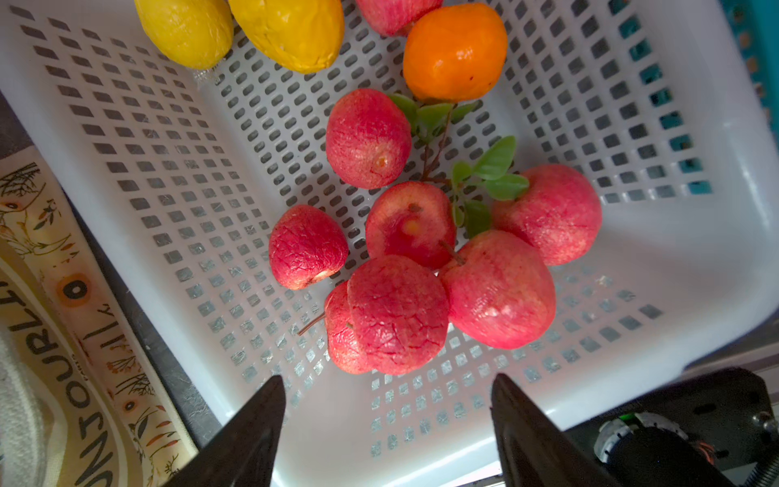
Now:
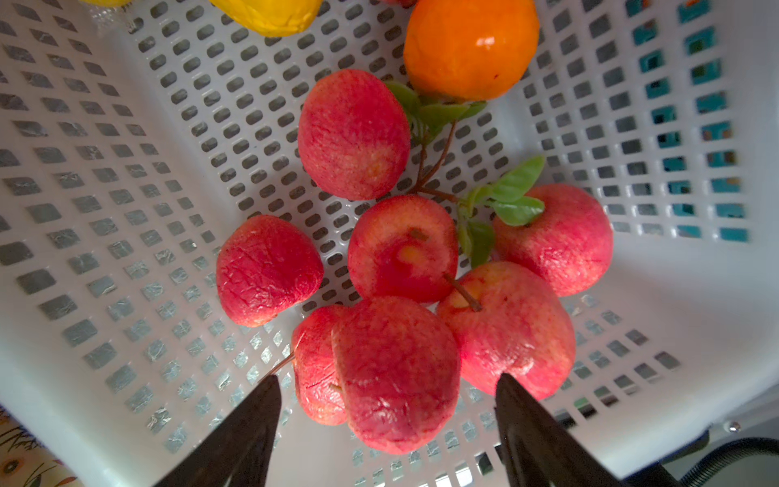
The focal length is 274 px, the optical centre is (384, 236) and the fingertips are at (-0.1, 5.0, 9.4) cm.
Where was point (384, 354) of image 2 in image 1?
[378, 286]
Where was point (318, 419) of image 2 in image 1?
[343, 365]
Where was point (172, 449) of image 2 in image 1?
[246, 380]
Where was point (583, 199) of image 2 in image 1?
[565, 173]
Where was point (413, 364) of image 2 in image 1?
[400, 294]
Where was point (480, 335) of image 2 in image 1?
[463, 282]
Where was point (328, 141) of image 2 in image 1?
[344, 140]
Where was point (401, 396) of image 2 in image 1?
[390, 315]
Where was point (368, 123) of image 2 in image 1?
[371, 124]
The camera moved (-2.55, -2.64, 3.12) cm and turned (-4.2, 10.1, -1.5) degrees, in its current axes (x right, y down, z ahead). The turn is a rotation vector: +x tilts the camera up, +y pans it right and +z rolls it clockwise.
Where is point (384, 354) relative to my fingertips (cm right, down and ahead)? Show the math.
Match in image 1: (378, 286)
Lens distortion: small
Without the rotation = (378, 286) rotated by (4.2, -10.1, 1.5) degrees = (328, 265)
Parallax in y = 265 - 354 = -89 px
Pixels from centre = 265 - 236 = 29 px
Depth = (focal length * move down - pixels from centre * move ahead) / parallax = (274 * (-2.64) - 29 * 3.12) / (-89) = (-723.36 - 90.48) / (-89) = -813.84 / (-89) = 9.1 cm
Right of the camera ~ 0.0 cm
Down from the camera ~ 3.7 cm
From the fingertips = (right, down, depth) - fingertips = (0.0, 3.7, 9.1) - (-0.1, 5.0, 9.4) = (0.1, -1.3, -0.3) cm
Between the fingers? maybe
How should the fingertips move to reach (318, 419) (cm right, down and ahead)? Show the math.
Match in image 1: (343, 365)
Lens distortion: small
Without the rotation = (343, 365) rotated by (4.2, -10.1, 1.5) degrees = (291, 344)
Parallax in y = 344 - 419 = -75 px
Pixels from centre = 344 - 236 = 108 px
Depth = (focal length * move down - pixels from centre * move ahead) / parallax = (274 * (-2.64) - 108 * 3.12) / (-75) = (-723.36 - 336.96) / (-75) = -1060.32 / (-75) = 14.1 cm
Right of the camera ~ -3.4 cm
Down from the camera ~ 8.8 cm
From the fingertips = (right, down, depth) - fingertips = (-3.4, 8.8, 14.1) - (-0.1, 5.0, 9.4) = (-3.3, 3.8, 4.7) cm
Between the fingers? no
